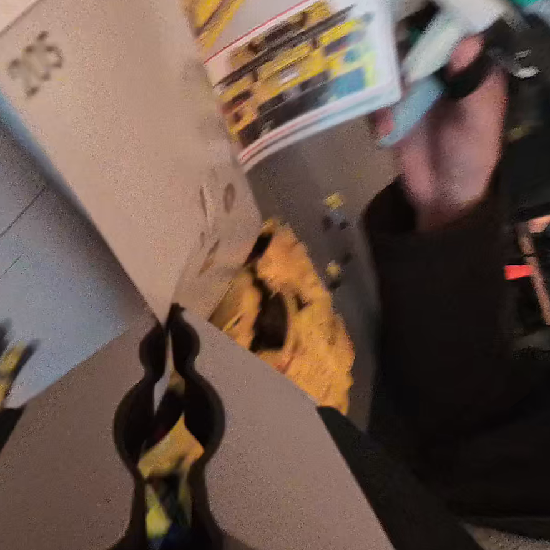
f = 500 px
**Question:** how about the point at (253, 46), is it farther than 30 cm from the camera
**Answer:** yes

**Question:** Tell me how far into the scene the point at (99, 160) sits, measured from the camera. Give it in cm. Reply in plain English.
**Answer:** The point at (99, 160) appears at a camera distance of 26.5 cm.

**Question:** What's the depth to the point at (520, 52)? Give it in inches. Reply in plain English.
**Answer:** The distance between the lens and the point at (520, 52) is 15.4 in.

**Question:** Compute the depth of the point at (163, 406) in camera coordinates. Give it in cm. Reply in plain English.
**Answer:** Measured from the camera, the point at (163, 406) is 24.8 cm away.

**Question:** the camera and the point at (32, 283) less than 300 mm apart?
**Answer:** yes

